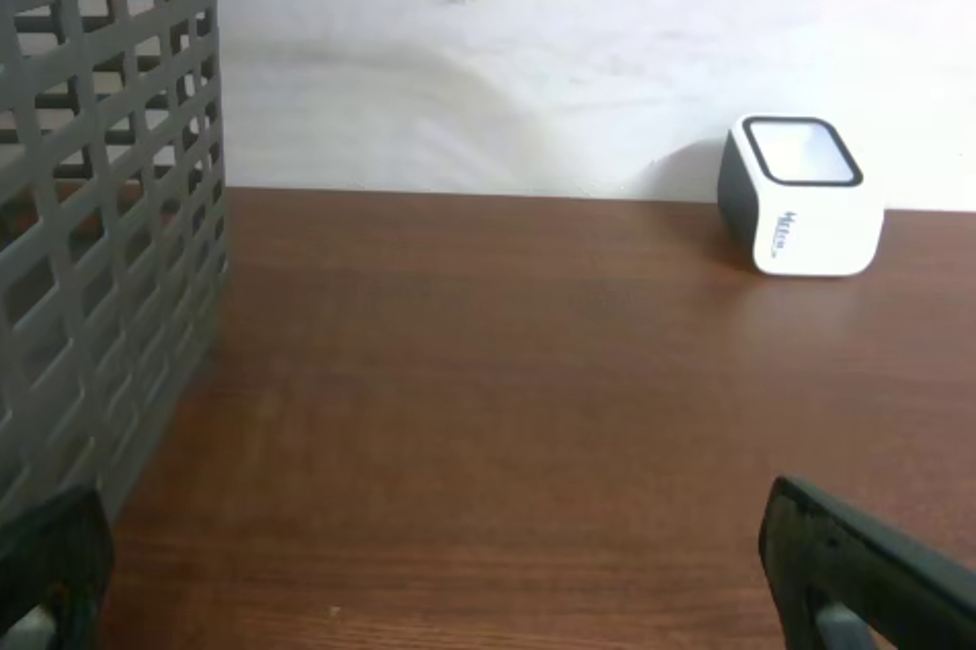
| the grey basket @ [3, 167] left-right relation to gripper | left |
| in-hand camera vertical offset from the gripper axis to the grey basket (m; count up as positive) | 0.02 |
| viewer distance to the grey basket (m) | 0.18 |
